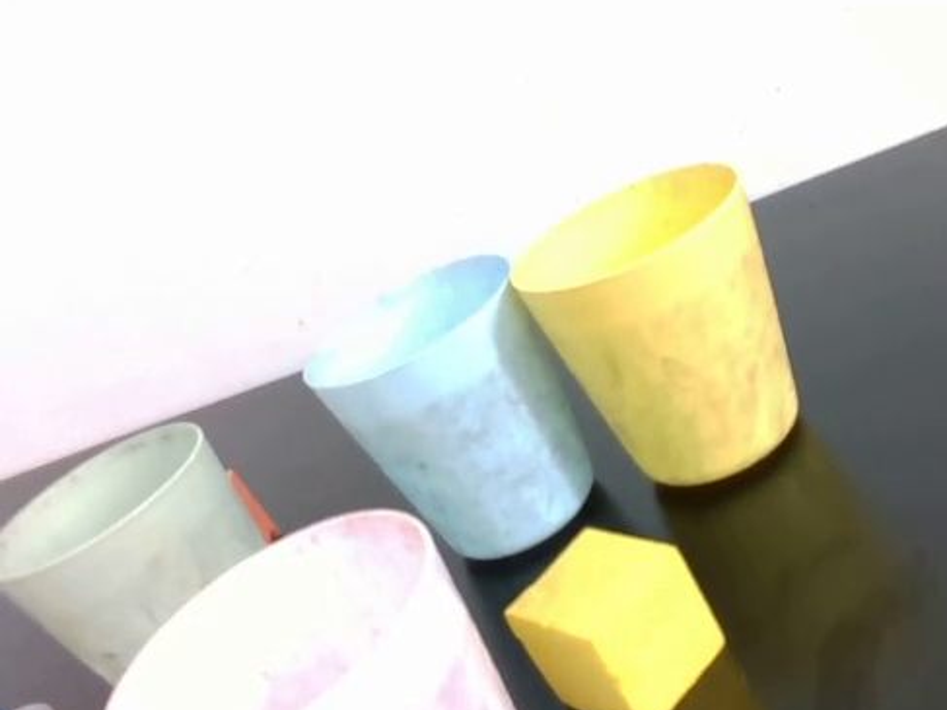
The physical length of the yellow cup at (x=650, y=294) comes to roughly 106 mm.
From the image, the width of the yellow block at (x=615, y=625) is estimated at 49 mm.
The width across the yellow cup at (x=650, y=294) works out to 67 mm.
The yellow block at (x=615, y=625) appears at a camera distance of 291 mm.
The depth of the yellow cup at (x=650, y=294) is 341 mm.
